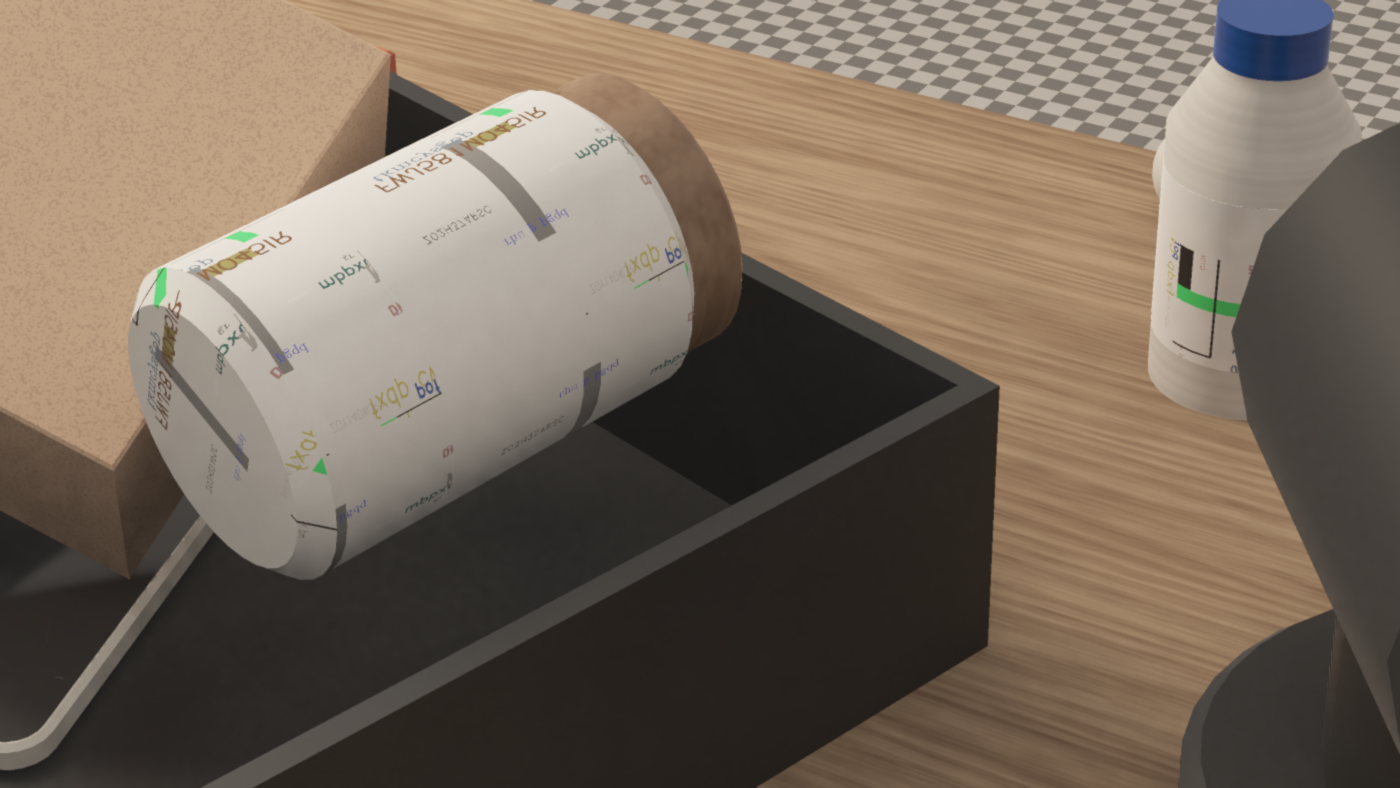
Q: Find the distance between the jar at (432, 319) and the camera. Tell me briefly.
A: 61.8 centimeters, roughly.
Q: Report the depth value at the bottle at (1237, 184). Tell me briefly.
A: The camera is 75.5 centimeters from the bottle at (1237, 184).
Q: Depth-wise, point (858, 397) or point (1046, 128): which comes first? Tell me briefly.
A: Point (858, 397) is the nearer one.
Q: Need depth of point (547, 278) from the camera. Tell me briefly.
A: Estimated at 63.3 centimeters.
Q: Measure how far point (491, 570) and the jar at (432, 319) are from each other. Tell me briefly.
A: ~12.9 centimeters
Q: How far from point (858, 397) is the bottle at (1237, 184)? Tell me briefly.
A: Straight line: 13.0 centimeters.
